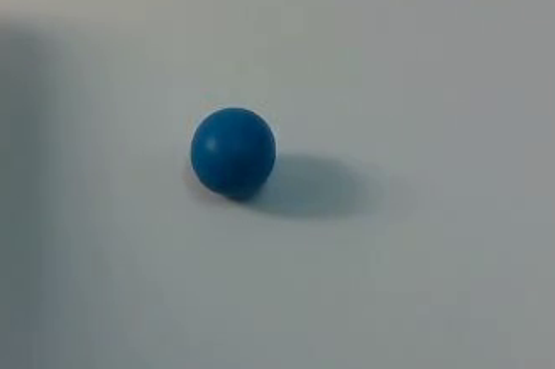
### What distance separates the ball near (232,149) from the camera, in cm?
47.5 cm

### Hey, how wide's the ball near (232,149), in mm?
41 mm

